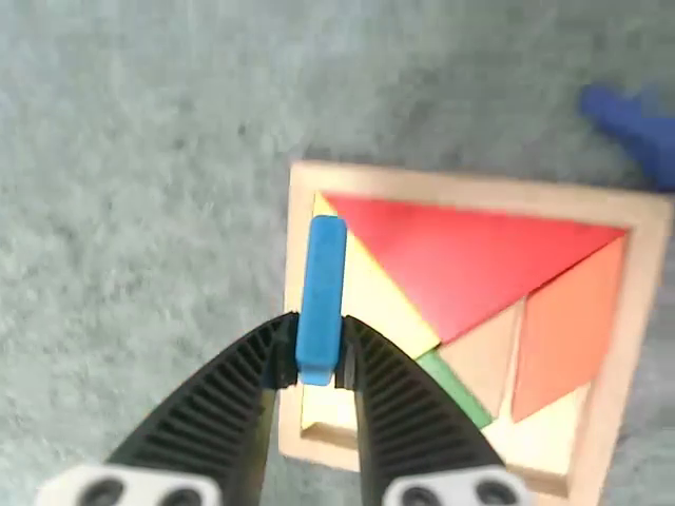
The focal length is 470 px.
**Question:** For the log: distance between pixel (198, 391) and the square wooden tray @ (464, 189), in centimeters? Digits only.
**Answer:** 10.5

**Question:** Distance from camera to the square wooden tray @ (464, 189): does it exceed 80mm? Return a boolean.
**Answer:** true

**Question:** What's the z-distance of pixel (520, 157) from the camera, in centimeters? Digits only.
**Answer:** 16.0

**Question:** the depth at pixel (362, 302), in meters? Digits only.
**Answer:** 0.181

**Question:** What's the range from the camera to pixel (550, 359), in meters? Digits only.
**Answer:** 0.165

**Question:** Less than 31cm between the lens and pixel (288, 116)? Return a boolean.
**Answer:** true

